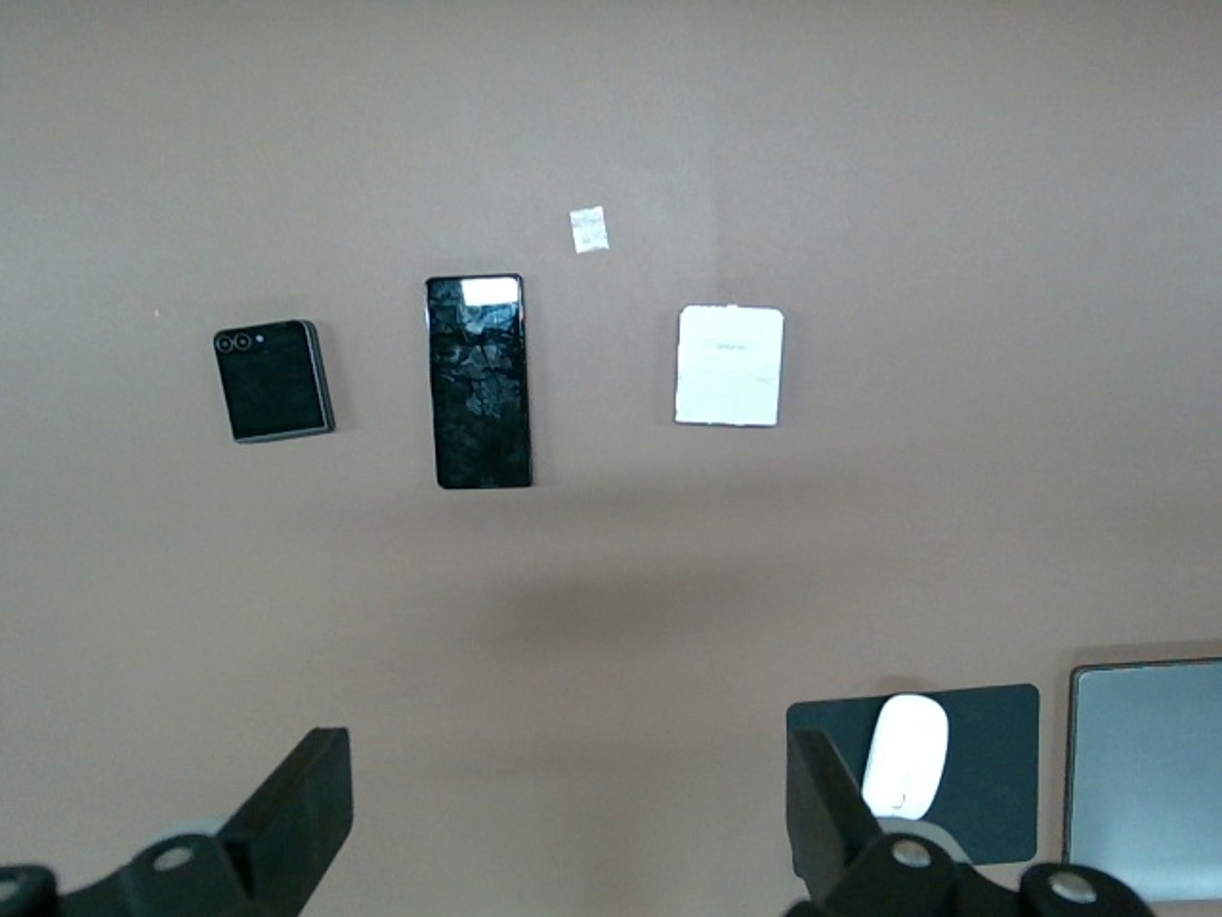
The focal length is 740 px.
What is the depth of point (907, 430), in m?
0.559
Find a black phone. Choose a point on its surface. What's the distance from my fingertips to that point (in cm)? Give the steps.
Where the fingertips would meet: pixel (570, 746), depth ~ 16.4 cm
Black phone: pixel (273, 381), depth ~ 54.2 cm
Forward = object depth - fingertip depth = 54.2 - 16.4 = 37.8 cm
Right of the fingertips ~ -24.2 cm
Down from the fingertips ~ -12.5 cm
Straight-line distance = sqrt(forward**2 + right**2 + down**2) = sqrt(37.8**2 + (-24.2)**2 + (-12.5)**2) = 46.6 cm
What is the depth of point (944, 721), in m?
0.576
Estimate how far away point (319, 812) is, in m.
0.135
